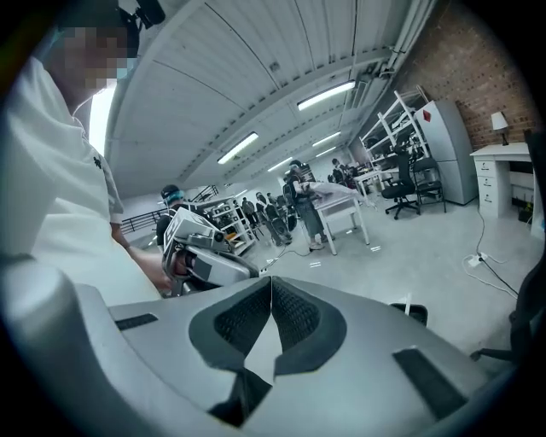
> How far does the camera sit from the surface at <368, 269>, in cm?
approx. 116.0 cm
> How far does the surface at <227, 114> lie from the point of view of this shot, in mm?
approx. 1914 mm
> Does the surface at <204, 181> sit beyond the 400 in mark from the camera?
no
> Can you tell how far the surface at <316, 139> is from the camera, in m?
approx. 4.526 m
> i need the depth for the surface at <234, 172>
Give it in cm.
approx. 451.1 cm
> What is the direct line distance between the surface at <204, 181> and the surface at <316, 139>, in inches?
approx. 177.8 in
